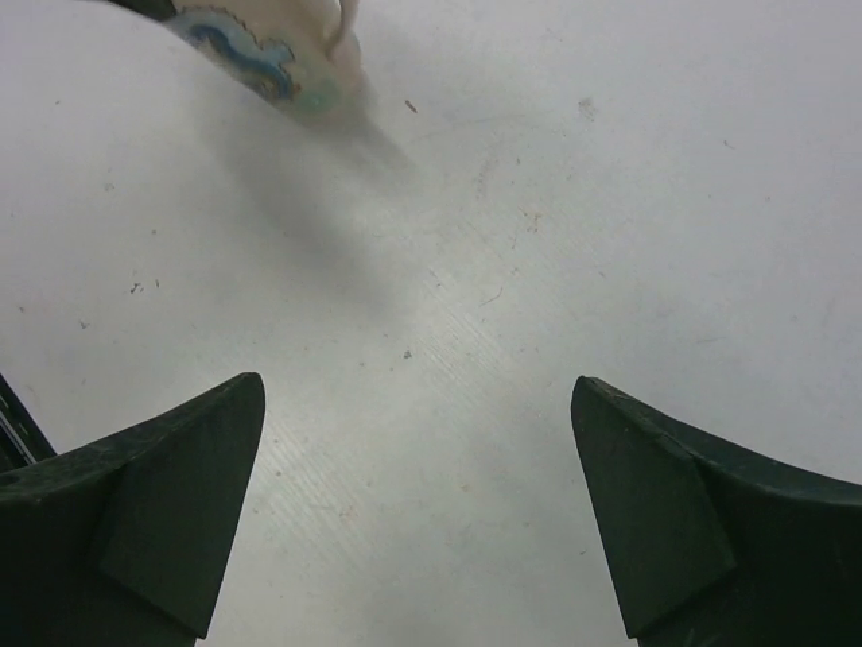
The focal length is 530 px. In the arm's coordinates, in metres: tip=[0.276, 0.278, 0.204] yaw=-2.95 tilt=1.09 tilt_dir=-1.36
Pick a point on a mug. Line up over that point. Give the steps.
Mug: at (291, 50)
Where the gripper would land: (438, 418)
Error right in the image ≈ -0.079 m
Error up in the image ≈ 0.200 m
Image right, in the arm's axes = (cos(yaw), sin(yaw)) = (cos(-2.95), sin(-2.95)) = (-0.982, -0.190)
Image up, in the arm's axes = (-sin(yaw), cos(yaw)) = (0.190, -0.982)
Move = error right * image right + error up * image up = -0.079 * (-0.982, -0.190) + 0.200 * (0.190, -0.982) = (0.116, -0.181) m
New position = tip + move = (0.276, 0.278) + (0.116, -0.181) = (0.392, 0.097) m
Length of the move = sqrt(0.116^2 + (-0.181)^2) = 0.215 m
Already lined up (within 0.02 m)? 0.215 >= 0.02, so no
